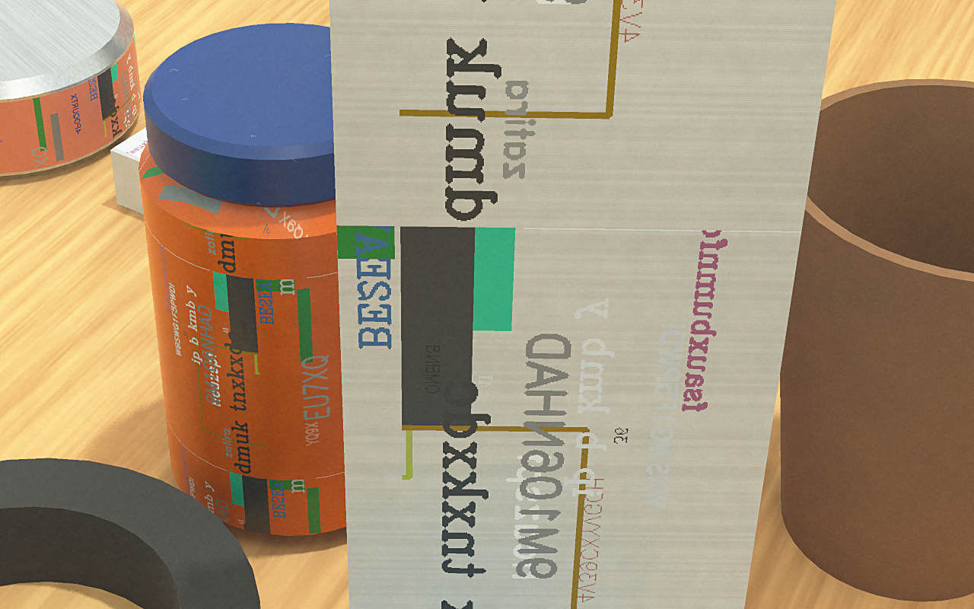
How far is the jar at x=248, y=275 to the surface at x=158, y=177?

1.2 inches.

With the surface at x=488, y=400 as zero, what's the depth of the surface at x=158, y=177?

4.1 inches.

Give the depth of the jar at x=248, y=275 relative to the camera.

15.1 inches.

So how far away from us is the surface at x=341, y=497 in this picture?

16.7 inches.

From the camera's point of view, is the surface at x=183, y=47 or the surface at x=153, y=16 farther away?

The surface at x=153, y=16.

